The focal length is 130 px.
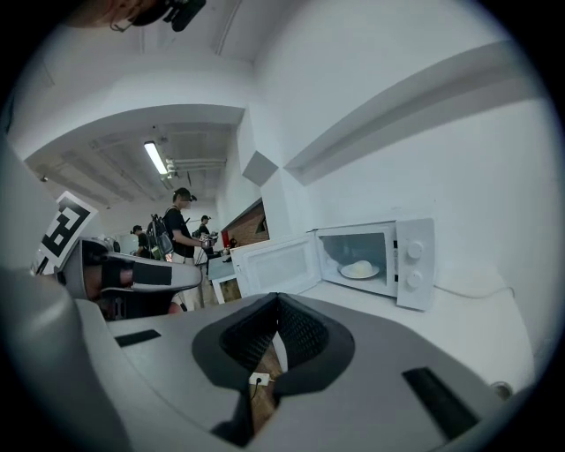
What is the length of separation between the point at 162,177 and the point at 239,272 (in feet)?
12.868

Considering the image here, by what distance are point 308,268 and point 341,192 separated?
0.503 metres

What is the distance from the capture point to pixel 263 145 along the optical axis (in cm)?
90.4

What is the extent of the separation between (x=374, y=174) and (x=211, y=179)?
4.688m

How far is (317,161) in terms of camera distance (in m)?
0.869

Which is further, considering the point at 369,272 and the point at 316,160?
the point at 316,160

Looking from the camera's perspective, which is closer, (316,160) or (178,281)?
(178,281)

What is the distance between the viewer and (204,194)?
4.627 meters

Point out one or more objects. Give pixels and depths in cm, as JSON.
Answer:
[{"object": "plate", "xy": [359, 276], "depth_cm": 44.2}]

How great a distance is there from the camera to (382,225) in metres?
0.337

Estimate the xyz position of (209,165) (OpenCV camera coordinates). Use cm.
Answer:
(-183.5, -152.7, 295.0)

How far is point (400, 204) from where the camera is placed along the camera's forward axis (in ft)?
1.603

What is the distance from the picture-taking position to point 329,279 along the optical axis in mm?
546

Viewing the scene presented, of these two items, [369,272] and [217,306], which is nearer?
[217,306]

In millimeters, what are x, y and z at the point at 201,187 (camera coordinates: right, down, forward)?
(-2951, -1409, 4342)

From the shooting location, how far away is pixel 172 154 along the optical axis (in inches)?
93.39

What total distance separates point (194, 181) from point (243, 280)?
4.667 metres

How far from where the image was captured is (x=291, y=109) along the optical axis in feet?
2.434
